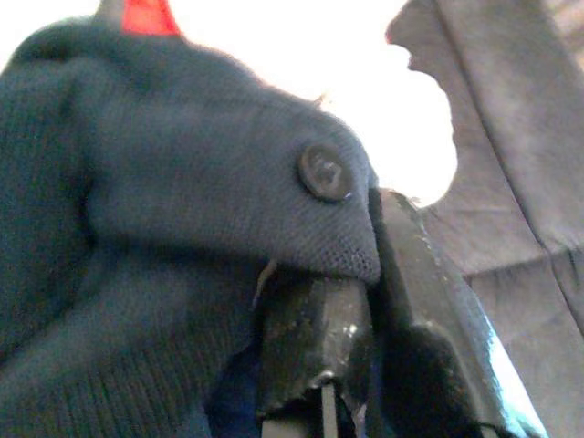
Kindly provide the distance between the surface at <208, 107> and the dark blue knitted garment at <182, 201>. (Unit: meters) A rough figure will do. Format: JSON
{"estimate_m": 0.02}
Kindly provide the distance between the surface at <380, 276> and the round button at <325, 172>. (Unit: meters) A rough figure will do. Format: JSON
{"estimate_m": 0.02}
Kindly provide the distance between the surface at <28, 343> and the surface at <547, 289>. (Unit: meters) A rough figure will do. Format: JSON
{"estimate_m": 0.90}
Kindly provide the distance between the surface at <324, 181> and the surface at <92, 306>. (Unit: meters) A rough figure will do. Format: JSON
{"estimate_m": 0.05}
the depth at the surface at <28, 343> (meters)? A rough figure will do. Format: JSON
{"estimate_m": 0.06}
